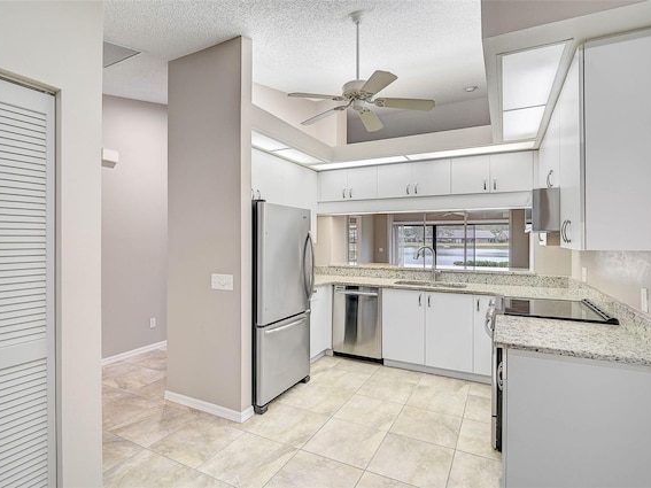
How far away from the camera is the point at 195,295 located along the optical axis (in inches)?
118

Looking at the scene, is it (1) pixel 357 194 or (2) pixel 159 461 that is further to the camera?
(1) pixel 357 194

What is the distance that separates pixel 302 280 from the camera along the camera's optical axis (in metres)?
3.36

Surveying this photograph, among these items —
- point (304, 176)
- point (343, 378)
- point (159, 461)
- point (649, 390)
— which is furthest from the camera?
point (304, 176)

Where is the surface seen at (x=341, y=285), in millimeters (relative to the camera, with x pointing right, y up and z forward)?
(187, -470, 4067)

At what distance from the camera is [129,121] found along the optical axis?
13.8 ft

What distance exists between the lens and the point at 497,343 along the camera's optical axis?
1675 mm

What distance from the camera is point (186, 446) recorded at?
2423 mm

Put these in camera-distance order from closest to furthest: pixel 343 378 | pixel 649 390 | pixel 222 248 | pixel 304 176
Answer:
pixel 649 390
pixel 222 248
pixel 343 378
pixel 304 176

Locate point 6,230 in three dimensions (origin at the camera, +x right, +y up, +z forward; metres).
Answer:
(-1.33, 0.06, 1.52)

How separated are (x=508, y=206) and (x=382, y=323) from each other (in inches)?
71.0

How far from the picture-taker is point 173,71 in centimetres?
313

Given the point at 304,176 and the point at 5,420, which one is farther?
the point at 304,176

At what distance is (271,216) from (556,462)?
2.36 m

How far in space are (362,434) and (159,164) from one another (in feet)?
12.8

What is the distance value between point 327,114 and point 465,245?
223cm

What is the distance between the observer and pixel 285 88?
3883 millimetres

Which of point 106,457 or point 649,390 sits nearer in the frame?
point 649,390

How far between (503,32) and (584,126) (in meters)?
0.56

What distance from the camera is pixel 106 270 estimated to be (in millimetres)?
4035

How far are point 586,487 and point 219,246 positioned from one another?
8.54ft

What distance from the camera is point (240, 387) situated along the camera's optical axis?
9.03 ft

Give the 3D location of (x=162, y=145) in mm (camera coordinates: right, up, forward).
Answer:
(-2064, 1254, 4588)
